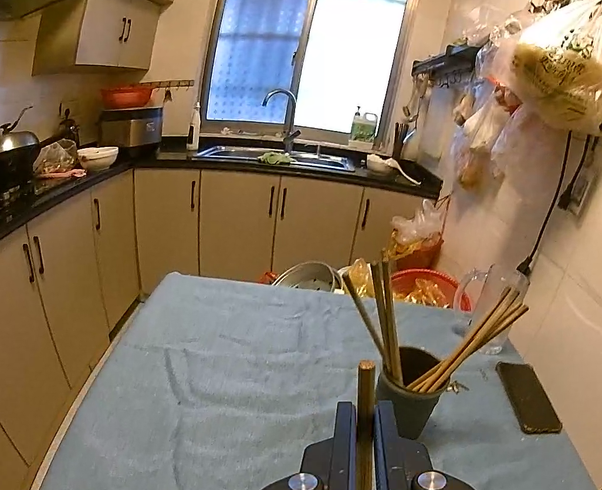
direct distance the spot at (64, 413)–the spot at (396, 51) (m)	2.42
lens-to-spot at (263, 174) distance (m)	1.57
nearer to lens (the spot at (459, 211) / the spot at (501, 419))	spot at (501, 419)
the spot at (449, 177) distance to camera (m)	1.44
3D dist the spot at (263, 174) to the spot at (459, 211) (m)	0.83
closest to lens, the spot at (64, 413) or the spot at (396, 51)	spot at (64, 413)
